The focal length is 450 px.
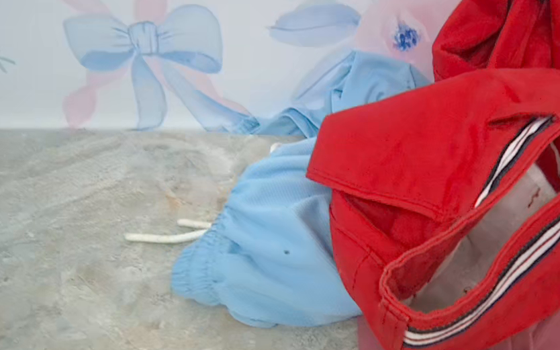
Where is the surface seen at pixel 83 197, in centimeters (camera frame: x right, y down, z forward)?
(-15.8, 2.2, 43.5)

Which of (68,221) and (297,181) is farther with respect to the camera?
(68,221)

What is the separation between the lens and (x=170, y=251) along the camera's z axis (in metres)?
0.375

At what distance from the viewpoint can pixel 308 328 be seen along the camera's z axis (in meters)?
0.305

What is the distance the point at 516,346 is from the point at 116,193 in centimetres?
34.7

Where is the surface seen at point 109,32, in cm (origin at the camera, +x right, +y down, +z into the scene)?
(-15.1, -12.1, 49.8)

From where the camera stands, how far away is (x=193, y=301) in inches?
13.20

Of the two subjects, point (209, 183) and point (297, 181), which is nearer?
point (297, 181)

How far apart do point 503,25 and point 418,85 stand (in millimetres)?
136

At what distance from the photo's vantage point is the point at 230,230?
0.991 feet

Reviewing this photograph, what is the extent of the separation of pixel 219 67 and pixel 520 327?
386 millimetres

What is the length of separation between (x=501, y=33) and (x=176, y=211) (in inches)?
11.63

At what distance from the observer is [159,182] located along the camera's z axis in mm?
444

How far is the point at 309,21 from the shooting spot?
1.521ft

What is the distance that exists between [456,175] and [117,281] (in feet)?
0.826

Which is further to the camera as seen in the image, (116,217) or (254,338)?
(116,217)

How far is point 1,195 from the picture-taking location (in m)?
0.447

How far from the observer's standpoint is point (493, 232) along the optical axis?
0.678 feet

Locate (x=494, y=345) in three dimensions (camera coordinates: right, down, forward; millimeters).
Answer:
(114, 86, 217)

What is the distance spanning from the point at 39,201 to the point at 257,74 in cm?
22.0

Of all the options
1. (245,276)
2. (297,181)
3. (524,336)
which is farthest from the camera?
(297,181)

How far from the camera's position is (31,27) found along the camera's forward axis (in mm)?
506

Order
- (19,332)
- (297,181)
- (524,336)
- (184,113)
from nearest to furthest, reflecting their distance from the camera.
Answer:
(524,336)
(297,181)
(19,332)
(184,113)
